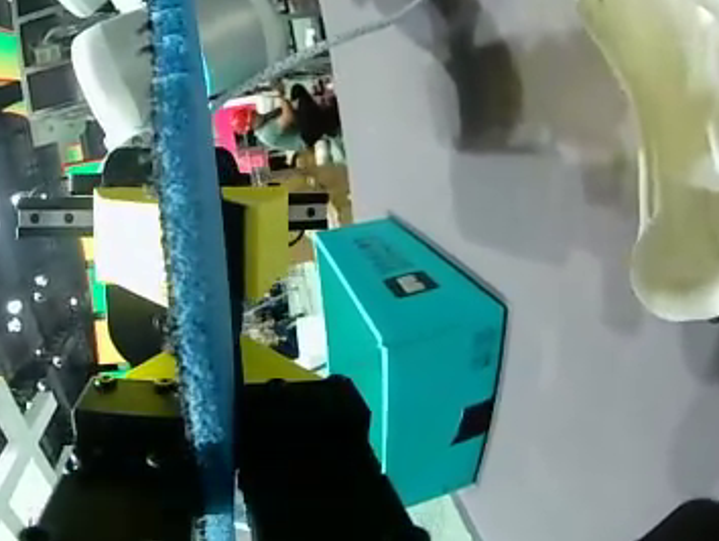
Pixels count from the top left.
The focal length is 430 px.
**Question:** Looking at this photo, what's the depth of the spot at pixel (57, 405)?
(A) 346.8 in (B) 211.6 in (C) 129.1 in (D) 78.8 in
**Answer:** (B)

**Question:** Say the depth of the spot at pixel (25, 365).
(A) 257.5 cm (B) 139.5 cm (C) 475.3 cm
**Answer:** (C)

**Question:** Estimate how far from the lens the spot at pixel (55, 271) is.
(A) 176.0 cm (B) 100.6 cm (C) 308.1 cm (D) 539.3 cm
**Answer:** (D)

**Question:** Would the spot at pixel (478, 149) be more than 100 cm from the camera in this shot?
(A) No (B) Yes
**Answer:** (A)

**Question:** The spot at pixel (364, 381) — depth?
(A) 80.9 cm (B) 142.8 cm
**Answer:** (A)

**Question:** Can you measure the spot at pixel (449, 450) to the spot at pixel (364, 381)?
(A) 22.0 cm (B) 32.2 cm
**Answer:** (B)

